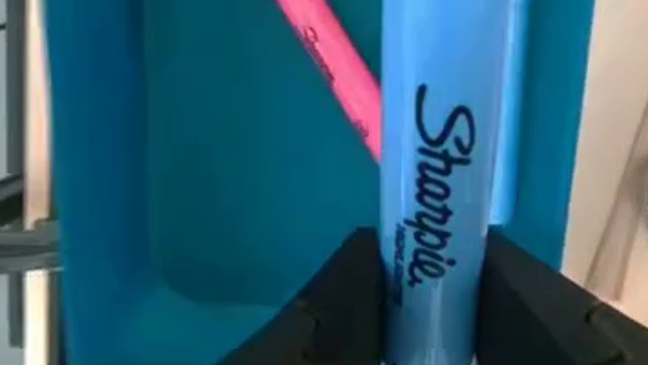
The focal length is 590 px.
Q1. Estimate the true distance between the tray at column 207, row 170 and the blue marker at column 444, row 97. Report lengths in millimeters. Number only.
A1. 222

Q2. Camera distance of the tray at column 207, row 170 (millimeters)? Number only.
A2. 287

Q3. Checking: how far is the blue marker at column 444, row 97 from my camera right now (millimeters)? Number only.
A3. 77

Q4. Find the distance between pixel column 165, row 50 and the camera. Report lengths in millimeters. Number only.
A4. 272

Q5. camera to pixel column 234, row 291 distance pls
Report lengths in millimeters. Number only.
A5. 303

Q6. Which is closer to the camera if you compare pixel column 90, row 33 and pixel column 375, row 163?
A6. pixel column 90, row 33

